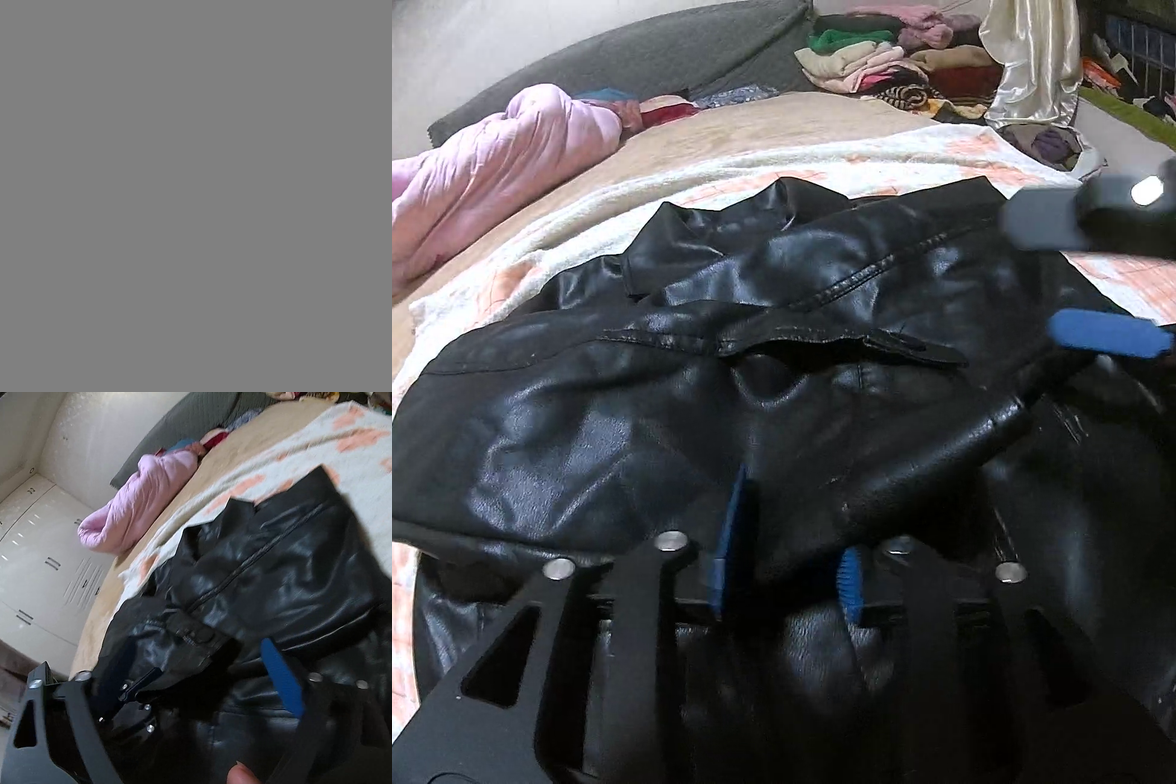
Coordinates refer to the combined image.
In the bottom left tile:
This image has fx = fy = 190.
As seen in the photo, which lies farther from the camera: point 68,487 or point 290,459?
point 68,487
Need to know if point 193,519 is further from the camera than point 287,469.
yes
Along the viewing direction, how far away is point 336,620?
0.100 metres
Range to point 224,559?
0.219 metres
